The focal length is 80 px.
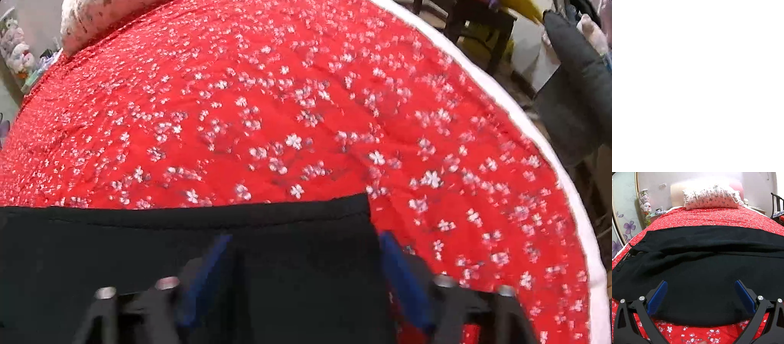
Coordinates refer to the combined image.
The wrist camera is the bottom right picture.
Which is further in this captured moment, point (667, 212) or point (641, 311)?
point (667, 212)

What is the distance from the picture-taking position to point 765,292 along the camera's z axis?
10.6cm

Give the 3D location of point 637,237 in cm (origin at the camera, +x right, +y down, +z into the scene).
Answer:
(-43.8, -15.1, 45.9)

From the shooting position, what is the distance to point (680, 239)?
255mm

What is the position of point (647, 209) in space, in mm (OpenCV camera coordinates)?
(-1163, -1118, 1344)

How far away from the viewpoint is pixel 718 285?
14.4 cm

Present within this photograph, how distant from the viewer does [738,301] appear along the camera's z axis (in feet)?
0.357

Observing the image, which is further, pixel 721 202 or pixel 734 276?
pixel 721 202

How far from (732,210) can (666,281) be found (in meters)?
0.947

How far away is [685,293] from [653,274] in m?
0.101

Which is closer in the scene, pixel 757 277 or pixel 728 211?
pixel 757 277

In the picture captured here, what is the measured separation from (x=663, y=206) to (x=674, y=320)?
2.019 meters

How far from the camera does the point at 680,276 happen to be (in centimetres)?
17.0

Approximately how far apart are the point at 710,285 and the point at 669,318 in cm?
9.5

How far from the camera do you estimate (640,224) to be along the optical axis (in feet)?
4.943

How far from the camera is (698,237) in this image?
10.61 inches

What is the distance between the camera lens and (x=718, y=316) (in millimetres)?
90
